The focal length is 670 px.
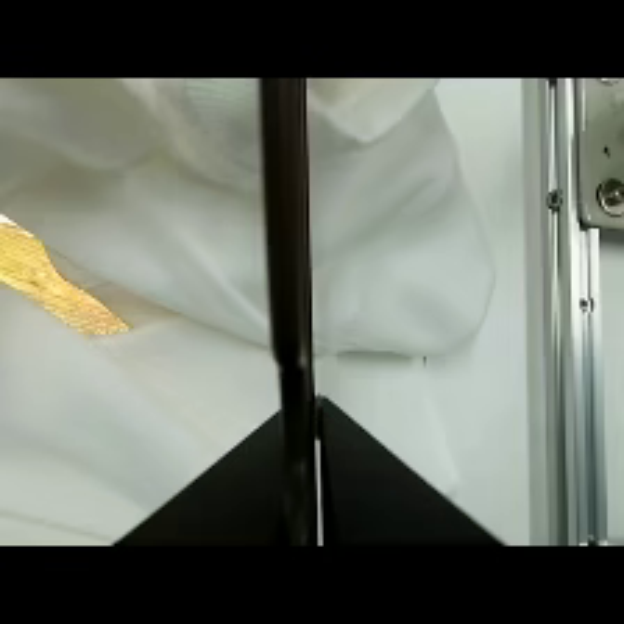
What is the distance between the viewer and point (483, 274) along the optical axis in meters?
0.304

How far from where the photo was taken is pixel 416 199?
0.266m

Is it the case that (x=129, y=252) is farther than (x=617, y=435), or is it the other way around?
(x=617, y=435)

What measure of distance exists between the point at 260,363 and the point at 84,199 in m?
0.092

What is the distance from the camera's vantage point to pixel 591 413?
334mm

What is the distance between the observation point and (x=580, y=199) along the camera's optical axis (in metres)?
0.332

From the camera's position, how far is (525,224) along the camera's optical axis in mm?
339

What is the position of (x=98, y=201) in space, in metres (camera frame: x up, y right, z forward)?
(0.045, -0.071, 0.248)

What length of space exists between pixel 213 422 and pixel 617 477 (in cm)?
21.3

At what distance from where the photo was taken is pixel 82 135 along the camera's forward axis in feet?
0.788

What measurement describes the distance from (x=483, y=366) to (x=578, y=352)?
5.1cm

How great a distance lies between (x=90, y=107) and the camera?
9.33 inches

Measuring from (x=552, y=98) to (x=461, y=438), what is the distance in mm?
181

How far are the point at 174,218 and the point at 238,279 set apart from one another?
0.033m

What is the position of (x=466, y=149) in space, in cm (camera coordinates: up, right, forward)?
(8.5, 8.6, 32.8)

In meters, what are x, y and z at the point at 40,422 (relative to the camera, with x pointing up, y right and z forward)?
(-0.035, -0.089, 0.237)

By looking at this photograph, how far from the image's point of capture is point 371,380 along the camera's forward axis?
29.6 cm

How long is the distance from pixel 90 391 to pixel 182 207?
7.6cm

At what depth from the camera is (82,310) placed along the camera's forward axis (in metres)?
0.246
